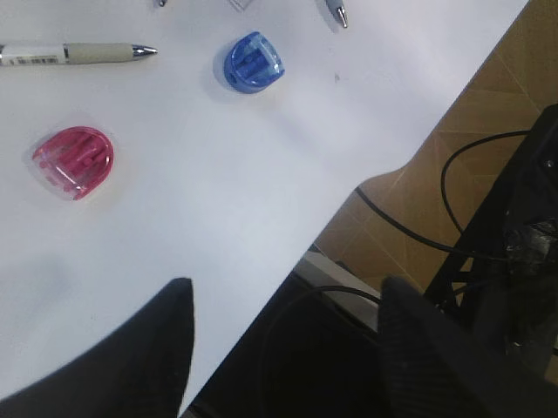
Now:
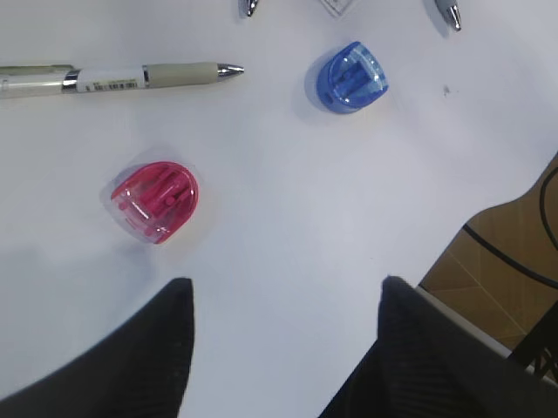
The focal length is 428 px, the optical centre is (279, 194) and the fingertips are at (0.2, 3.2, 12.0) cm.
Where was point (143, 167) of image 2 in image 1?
[62, 131]
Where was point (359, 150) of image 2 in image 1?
[261, 124]
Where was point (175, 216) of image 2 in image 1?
[92, 176]
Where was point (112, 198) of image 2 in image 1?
[32, 158]
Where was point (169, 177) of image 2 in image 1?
[87, 140]
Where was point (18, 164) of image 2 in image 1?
out of view
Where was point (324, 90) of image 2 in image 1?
[229, 71]
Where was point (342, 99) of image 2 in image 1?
[244, 79]
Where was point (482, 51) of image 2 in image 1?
[367, 47]
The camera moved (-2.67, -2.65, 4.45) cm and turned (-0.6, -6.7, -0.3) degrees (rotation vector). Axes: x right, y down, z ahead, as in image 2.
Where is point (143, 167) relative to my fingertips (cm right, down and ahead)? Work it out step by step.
In image 1: (62, 131)
Lens distortion: small
Corrected for the turn = (62, 131) rotated by (0.6, 6.7, 0.3) degrees = (122, 129)
Disparity in y = 129 - 167 = -38 px
Pixels from centre = 129 - 194 = -65 px
Depth = (focal length * move down - pixels from centre * move ahead) / disparity = (428 * (-2.65) - (-65) * 4.45) / (-38) = (-1134.2 - (-289.25)) / (-38) = -844.95 / (-38) = 22.2 cm
Right of the camera = (x - centre x) * depth / focal length = (143 - 279) * 22.2 / 428 = -7.1 cm
Down from the camera = (y - centre y) * depth / focal length = (167 - 194) * 22.2 / 428 = -1.4 cm
Offset = (right, down, depth) - fingertips = (-7.1, -1.4, 22.2) - (0.2, 3.2, 12.0) = (-7.3, -4.6, 10.2) cm
Is that point where the fingertips would close? no
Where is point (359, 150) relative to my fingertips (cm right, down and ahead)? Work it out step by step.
In image 1: (261, 124)
Lens distortion: small
Corrected for the turn = (261, 124) rotated by (0.6, 6.7, 0.3) degrees = (312, 119)
Disparity in x = 312 - 359 = -47 px
Pixels from centre = 312 - 279 = 33 px
Depth = (focal length * move right - pixels from centre * move ahead) / disparity = (428 * (-2.67) - 33 * 4.45) / (-47) = (-1142.76 - 146.85) / (-47) = -1289.61 / (-47) = 27.4 cm
Right of the camera = (x - centre x) * depth / focal length = (359 - 279) * 27.4 / 428 = 5.1 cm
Down from the camera = (y - centre y) * depth / focal length = (150 - 194) * 27.4 / 428 = -2.8 cm
Offset = (right, down, depth) - fingertips = (5.1, -2.8, 27.4) - (0.2, 3.2, 12.0) = (4.9, -6.0, 15.4) cm
Is that point where the fingertips would close? no
